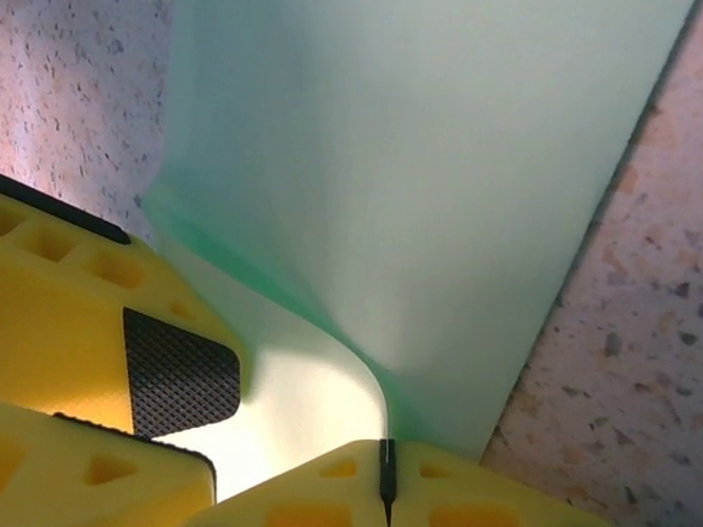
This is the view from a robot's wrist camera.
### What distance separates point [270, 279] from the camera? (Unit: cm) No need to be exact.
11 cm

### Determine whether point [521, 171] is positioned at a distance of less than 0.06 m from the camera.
no

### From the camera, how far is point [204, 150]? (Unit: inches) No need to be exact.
5 in

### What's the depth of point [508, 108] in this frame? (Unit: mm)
73 mm

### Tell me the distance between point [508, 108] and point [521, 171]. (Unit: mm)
8 mm

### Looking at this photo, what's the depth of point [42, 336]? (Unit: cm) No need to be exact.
10 cm

